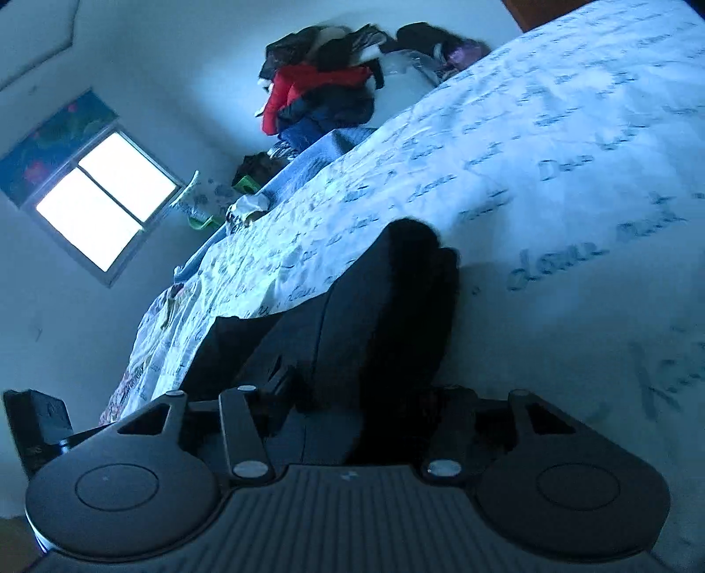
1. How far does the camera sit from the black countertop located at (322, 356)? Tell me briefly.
I don't see a black countertop.
